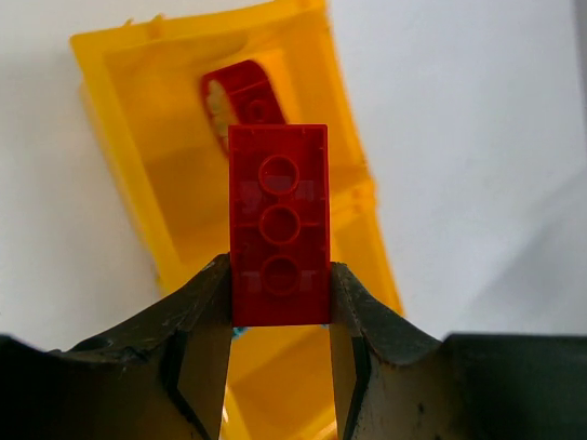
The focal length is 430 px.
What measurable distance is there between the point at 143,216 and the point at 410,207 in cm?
27.7

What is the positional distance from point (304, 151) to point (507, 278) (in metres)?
0.462

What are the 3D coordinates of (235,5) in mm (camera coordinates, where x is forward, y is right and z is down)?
(293, -40, -148)

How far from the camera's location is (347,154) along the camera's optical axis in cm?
30.1

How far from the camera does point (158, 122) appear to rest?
265mm

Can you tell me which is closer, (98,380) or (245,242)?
(98,380)

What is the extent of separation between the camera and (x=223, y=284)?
4.75 inches

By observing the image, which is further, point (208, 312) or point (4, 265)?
point (4, 265)

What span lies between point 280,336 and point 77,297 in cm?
14.6

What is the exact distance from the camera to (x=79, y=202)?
9.69 inches

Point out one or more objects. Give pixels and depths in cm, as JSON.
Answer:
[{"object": "red rectangular plastic brick", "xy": [279, 224], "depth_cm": 13.5}]

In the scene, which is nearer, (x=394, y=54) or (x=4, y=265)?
(x=4, y=265)

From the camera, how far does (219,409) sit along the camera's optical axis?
118mm

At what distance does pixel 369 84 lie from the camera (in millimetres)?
366

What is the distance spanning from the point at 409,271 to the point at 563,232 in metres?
0.324

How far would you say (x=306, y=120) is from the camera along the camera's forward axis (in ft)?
1.048

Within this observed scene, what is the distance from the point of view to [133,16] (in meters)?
0.256

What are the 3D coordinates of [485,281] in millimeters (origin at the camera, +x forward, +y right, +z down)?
(484, 222, 71)
